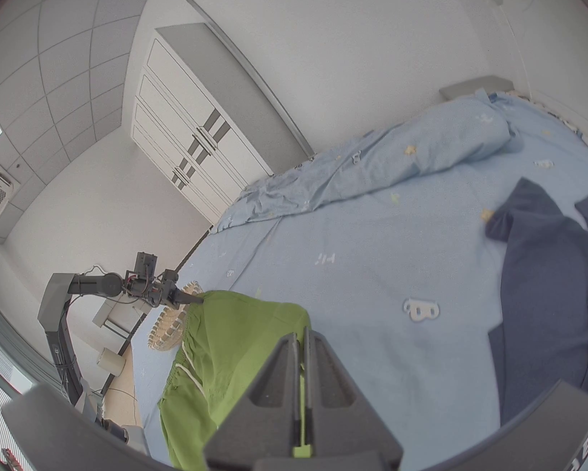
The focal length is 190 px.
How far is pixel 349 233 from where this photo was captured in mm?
428

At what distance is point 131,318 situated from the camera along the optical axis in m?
2.410

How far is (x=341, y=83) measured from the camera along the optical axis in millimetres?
1099

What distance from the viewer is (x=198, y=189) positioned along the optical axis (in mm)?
1992

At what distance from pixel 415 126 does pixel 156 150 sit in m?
2.443

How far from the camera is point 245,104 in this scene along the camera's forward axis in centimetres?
123.1

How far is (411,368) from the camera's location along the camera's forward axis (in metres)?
0.171

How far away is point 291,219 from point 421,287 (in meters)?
0.498

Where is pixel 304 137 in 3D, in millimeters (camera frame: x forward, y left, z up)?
(1568, -89, 883)

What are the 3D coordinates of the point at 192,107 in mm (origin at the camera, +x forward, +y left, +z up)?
(1158, 779, 981)

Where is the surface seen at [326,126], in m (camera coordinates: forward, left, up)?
(1.410, -0.267, 0.901)

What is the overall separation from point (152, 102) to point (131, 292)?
5.997 feet

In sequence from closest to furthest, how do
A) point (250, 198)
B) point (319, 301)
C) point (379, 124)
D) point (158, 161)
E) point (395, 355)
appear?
point (395, 355) → point (319, 301) → point (250, 198) → point (379, 124) → point (158, 161)

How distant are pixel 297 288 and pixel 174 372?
1.233ft

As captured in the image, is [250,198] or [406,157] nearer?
[406,157]

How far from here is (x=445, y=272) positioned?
22.6 centimetres

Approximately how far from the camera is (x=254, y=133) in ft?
4.177

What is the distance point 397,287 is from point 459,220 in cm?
16.9

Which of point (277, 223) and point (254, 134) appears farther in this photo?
point (254, 134)

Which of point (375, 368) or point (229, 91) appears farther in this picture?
point (229, 91)

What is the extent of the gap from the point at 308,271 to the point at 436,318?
27.5 cm

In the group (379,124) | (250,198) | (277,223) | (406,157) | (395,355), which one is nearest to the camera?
(395,355)

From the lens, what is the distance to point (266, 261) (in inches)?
22.20
